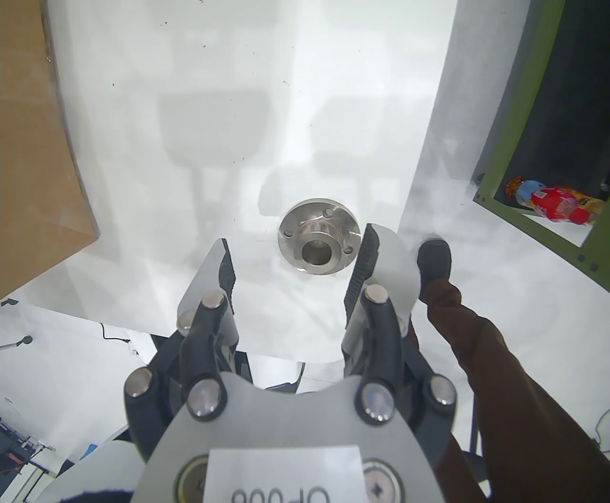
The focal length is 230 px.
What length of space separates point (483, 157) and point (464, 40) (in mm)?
319

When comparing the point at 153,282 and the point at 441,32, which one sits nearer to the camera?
the point at 441,32

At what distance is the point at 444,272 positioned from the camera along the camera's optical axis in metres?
0.76

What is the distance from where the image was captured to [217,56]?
12.0 centimetres

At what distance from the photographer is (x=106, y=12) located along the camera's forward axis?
11.5 centimetres

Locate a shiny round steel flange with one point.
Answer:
(318,249)

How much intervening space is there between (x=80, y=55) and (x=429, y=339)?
1267 millimetres

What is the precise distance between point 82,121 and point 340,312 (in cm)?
23.7

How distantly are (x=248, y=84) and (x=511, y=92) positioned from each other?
835 millimetres

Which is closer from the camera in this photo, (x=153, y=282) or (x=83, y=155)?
(x=83, y=155)

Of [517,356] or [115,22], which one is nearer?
[115,22]

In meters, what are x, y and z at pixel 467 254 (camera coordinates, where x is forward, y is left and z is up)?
(0.789, -0.632, -0.031)

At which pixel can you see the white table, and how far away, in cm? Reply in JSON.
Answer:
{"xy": [190, 143], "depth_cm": 14.6}

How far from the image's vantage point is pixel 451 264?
2.666 feet

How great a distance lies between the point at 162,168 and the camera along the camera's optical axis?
0.16m

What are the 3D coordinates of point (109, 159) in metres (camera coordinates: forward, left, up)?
(0.160, 0.131, 0.062)

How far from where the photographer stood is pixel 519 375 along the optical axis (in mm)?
422

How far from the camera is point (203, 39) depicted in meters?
0.12

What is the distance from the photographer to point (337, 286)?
0.18 m
